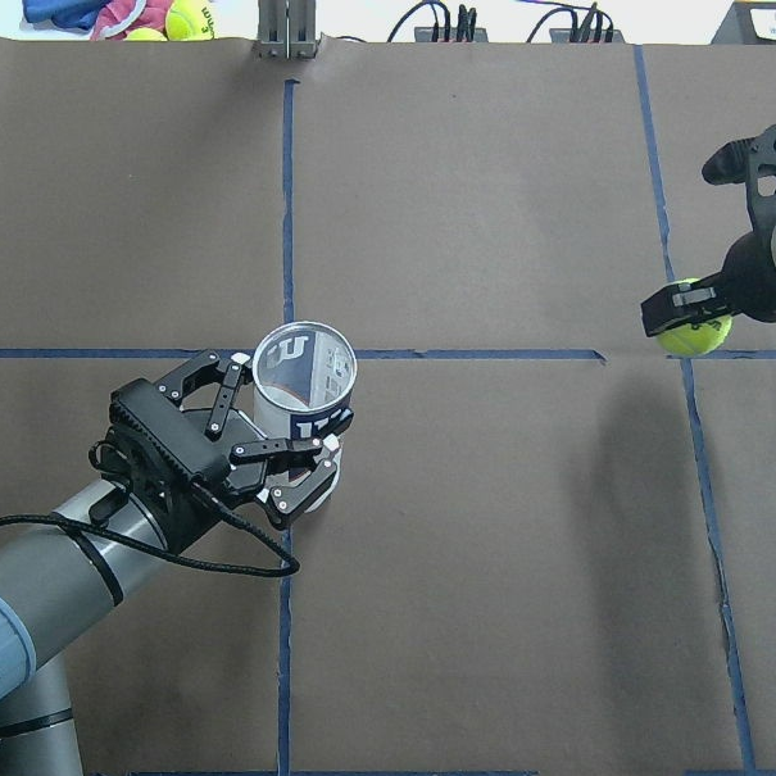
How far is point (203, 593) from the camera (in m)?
0.813
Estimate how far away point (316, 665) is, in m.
0.789
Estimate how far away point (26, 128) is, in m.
0.991
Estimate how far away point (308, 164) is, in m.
0.978
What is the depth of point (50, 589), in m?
0.545
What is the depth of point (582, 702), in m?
0.783
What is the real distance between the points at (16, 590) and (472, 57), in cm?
82.2
